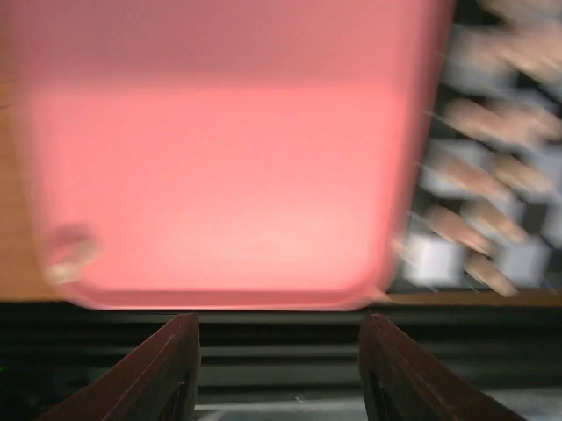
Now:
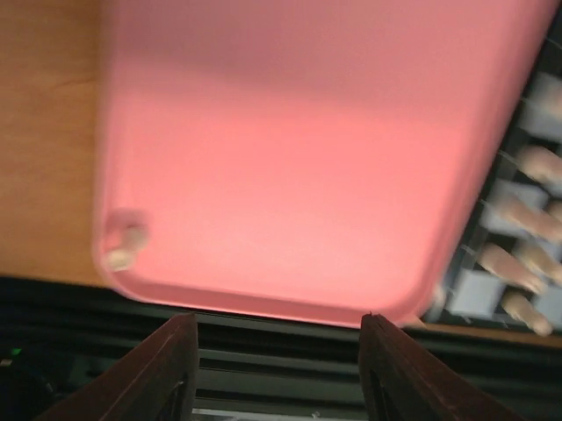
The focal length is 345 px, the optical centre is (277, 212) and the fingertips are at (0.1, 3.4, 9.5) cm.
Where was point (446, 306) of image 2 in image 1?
[406, 278]
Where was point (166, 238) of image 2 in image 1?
[114, 245]
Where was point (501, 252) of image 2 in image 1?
[450, 214]
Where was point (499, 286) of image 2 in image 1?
[458, 251]
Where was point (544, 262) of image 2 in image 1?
[496, 219]
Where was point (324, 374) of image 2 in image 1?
[307, 359]
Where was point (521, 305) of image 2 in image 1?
[483, 267]
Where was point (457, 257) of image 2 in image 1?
[405, 226]
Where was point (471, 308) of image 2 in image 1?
[434, 276]
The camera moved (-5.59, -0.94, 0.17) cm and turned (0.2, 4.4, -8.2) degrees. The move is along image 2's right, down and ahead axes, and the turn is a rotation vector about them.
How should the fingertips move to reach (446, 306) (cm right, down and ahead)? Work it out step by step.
In image 1: (406, 278)
Lens distortion: small
Without the rotation = (406, 278) rotated by (-0.2, -4.4, 8.2) degrees = (366, 293)
Shift in x = 366 - 446 = -80 px
Pixels from centre = 366 - 277 = 89 px
Depth = (focal length * move right - pixels from centre * move ahead) / shift = (345 * (-5.59) - 89 * 0.17) / (-80) = (-1928.55 - 15.13) / (-80) = -1943.68 / (-80) = 24.3 cm
Right of the camera: about 12.1 cm
Down from the camera: about 6.7 cm
From the fingertips = (right, down, depth) - fingertips = (12.1, 6.7, 24.3) - (0.1, 3.4, 9.5) = (12.0, 3.3, 14.8) cm
Between the fingers? no
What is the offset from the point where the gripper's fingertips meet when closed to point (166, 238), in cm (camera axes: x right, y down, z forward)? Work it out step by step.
In image 1: (114, 245)
Lens distortion: small
Without the rotation = (114, 245) rotated by (-0.2, -4.4, 8.2) degrees = (77, 221)
Shift in x = 77 - 166 = -89 px
Pixels from centre = 77 - 277 = -200 px
Depth = (focal length * move right - pixels from centre * move ahead) / shift = (345 * (-5.59) - (-200) * 0.17) / (-89) = (-1928.55 - (-34)) / (-89) = -1894.55 / (-89) = 21.3 cm
Right of the camera = (x - centre x) * depth / focal length = (166 - 277) * 21.3 / 345 = -6.9 cm
Down from the camera = (y - centre y) * depth / focal length = (238 - 212) * 21.3 / 345 = 1.6 cm
From the fingertips = (right, down, depth) - fingertips = (-6.9, 1.6, 21.3) - (0.1, 3.4, 9.5) = (-7.0, -1.8, 11.8) cm
Between the fingers? no
